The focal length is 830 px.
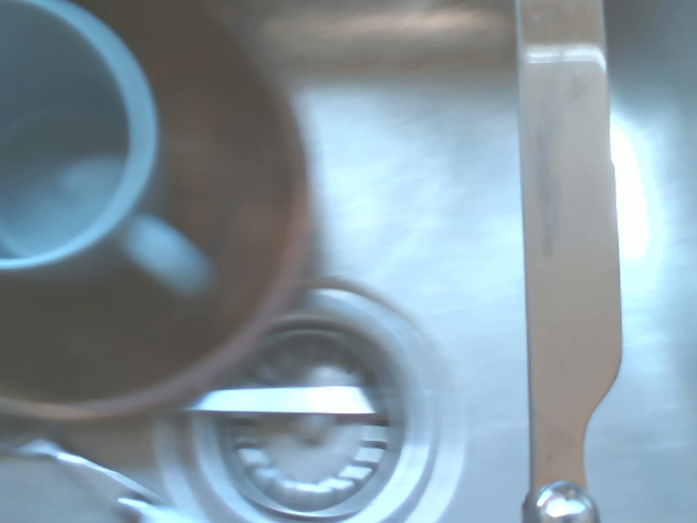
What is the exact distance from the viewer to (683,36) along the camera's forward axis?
0.360m

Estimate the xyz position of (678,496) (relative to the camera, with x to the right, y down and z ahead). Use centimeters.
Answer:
(13.5, 9.6, 33.7)

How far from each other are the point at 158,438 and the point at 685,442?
0.218 m

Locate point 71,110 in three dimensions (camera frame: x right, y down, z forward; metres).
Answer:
(-0.108, -0.059, 0.332)

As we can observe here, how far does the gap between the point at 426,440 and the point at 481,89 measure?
15.7cm

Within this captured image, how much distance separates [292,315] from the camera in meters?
0.355

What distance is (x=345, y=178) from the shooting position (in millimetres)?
366

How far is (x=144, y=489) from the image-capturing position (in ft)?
1.109

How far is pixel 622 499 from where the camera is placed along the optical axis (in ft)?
1.107

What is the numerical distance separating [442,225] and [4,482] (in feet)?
0.681

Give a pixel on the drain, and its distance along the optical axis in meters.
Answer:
[304, 451], 0.345 meters

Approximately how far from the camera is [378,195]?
0.364 metres

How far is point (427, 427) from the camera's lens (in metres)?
0.344

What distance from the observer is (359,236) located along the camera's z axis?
36.0 cm

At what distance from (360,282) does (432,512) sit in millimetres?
100
